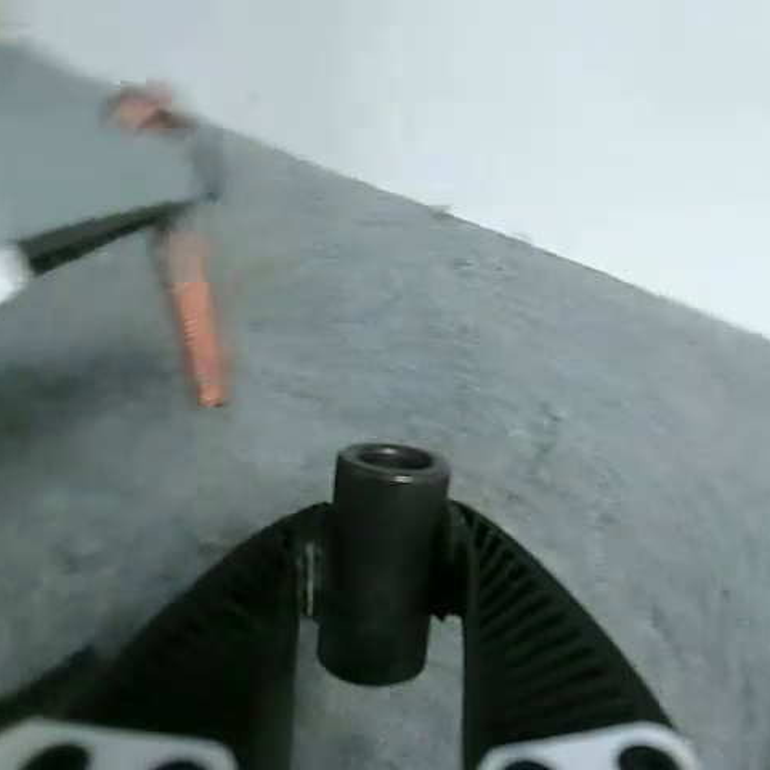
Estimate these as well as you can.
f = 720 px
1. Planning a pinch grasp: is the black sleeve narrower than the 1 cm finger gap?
no
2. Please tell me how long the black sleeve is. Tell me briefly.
It measures roughly 4.1 cm.
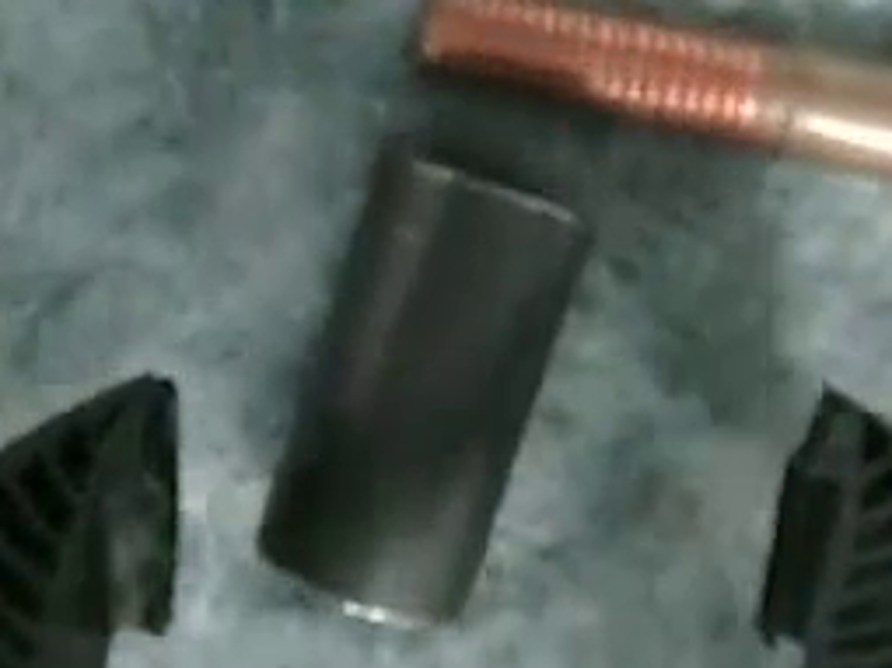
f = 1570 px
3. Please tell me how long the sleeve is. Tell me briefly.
It measures roughly 3.5 cm.
